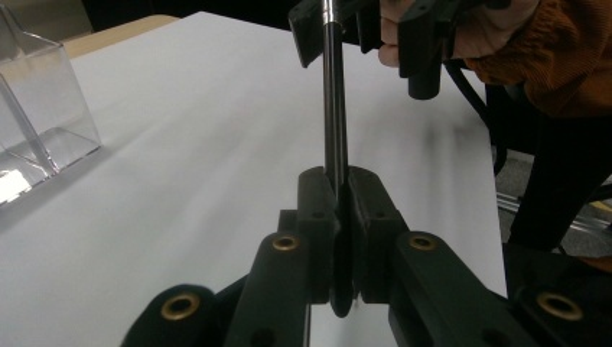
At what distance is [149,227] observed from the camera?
212 mm

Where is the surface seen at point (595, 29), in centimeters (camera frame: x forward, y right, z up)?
(25.1, 23.2, 11.6)

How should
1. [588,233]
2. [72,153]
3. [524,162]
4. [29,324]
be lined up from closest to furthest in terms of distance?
[29,324] < [72,153] < [588,233] < [524,162]

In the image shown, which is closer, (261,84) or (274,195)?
(274,195)

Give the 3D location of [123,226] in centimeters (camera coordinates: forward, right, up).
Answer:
(21.0, -12.4, -3.5)

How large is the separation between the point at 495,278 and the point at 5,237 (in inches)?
12.49

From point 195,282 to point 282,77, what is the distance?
291 mm

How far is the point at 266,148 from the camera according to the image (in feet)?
0.955

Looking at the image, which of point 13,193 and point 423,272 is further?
point 13,193

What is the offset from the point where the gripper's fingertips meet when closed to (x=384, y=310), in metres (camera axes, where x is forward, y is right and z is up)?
(0.071, 0.037, -0.073)

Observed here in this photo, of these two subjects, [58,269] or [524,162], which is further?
[524,162]

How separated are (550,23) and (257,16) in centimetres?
100.0

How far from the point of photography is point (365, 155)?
11.68 inches

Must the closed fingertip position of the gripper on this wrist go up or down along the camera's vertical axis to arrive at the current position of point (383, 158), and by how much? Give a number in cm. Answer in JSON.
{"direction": "up", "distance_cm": 2.2}

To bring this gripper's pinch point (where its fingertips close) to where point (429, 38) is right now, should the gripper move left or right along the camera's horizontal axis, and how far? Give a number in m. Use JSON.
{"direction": "right", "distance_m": 0.038}

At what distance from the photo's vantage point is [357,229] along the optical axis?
85 mm

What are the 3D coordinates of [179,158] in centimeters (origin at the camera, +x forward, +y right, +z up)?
(26.8, -10.9, 1.3)

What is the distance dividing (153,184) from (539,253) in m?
0.358

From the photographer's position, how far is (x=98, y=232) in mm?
205

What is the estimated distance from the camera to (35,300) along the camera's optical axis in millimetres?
169

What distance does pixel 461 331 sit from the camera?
0.049 meters

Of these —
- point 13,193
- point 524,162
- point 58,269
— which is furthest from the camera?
point 524,162

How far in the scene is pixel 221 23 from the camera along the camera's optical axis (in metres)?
0.539

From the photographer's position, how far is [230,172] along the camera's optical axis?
0.260m

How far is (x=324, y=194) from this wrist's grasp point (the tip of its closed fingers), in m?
0.023

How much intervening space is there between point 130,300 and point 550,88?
0.372 metres

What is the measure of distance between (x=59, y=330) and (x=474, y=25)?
1.074 ft
